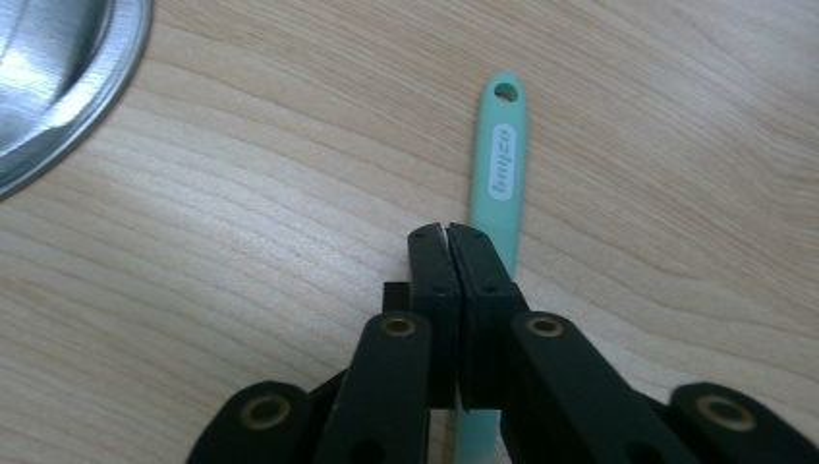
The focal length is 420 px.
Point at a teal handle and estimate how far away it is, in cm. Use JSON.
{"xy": [499, 171], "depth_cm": 12.1}
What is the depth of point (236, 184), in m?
0.119
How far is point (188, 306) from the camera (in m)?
0.107
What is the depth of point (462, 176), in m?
0.126
